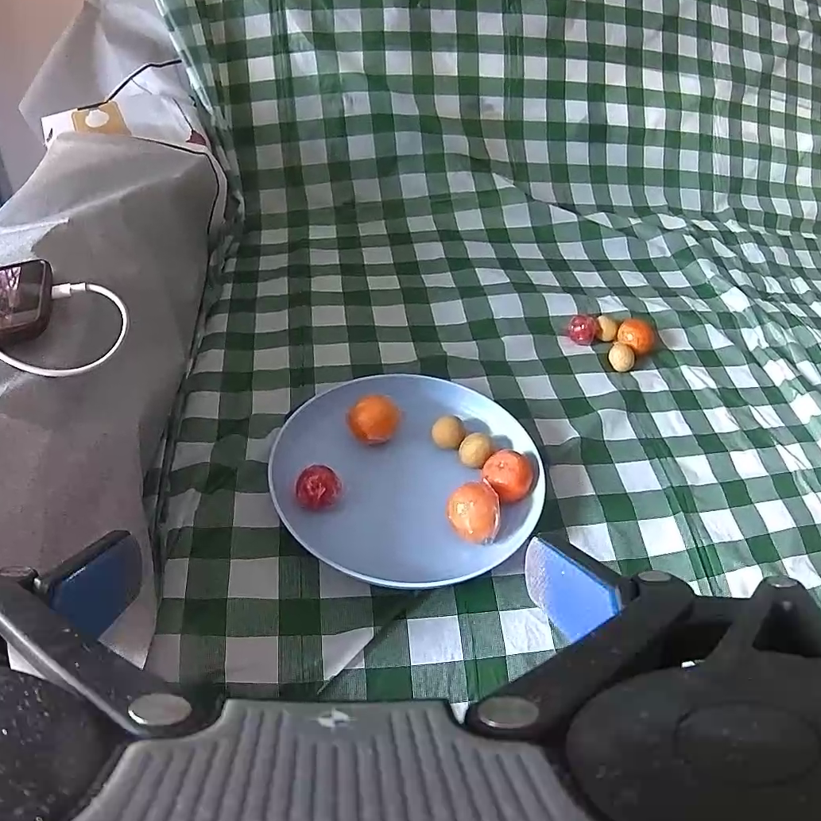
If a zoomed-in crop is centered on the plastic-wrapped orange located at (475, 504) and I want it on the red fruit located at (316, 489) instead, which way do I slide the crop, left or right?
Left.
Would a robot that believes the red fruit located at (316, 489) is further left than the plastic-wrapped orange located at (475, 504) in this view be mistaken?
No.
